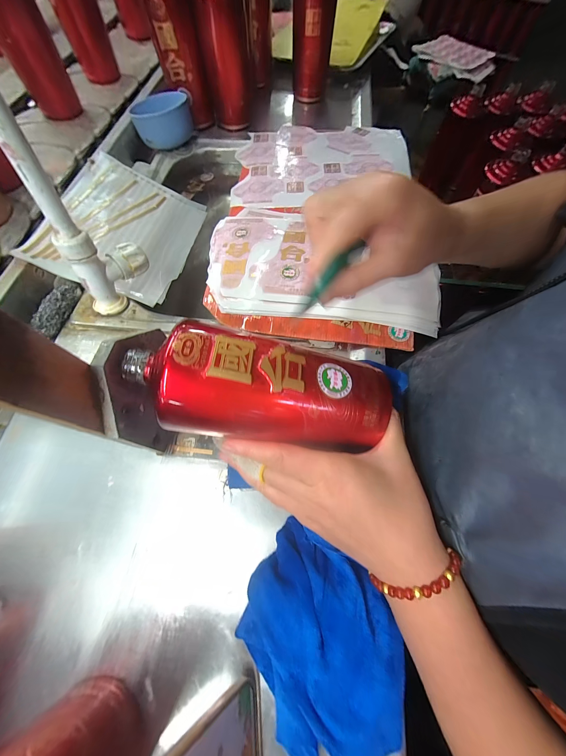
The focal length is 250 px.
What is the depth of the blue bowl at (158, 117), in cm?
48.1
